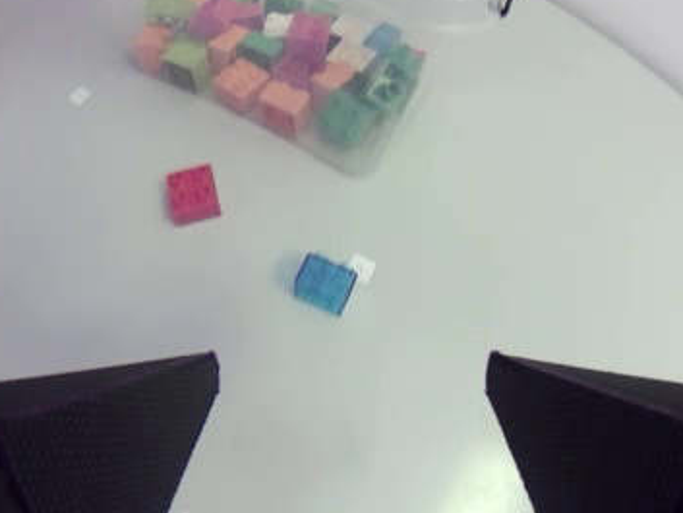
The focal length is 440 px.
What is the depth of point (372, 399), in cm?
25.4
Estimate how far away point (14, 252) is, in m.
0.25
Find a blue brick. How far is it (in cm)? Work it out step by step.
Pixel: (326, 279)
Endpoints: (298, 272), (349, 295)
Span in the image = √((349 - 298)² + (295 - 272)²) = 56 px
True span ≈ 3.1 cm
Distance from the camera = focal length · true span / span in the image = 440 · 3.1 / 56 = 24.4 cm
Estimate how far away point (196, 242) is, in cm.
27.5
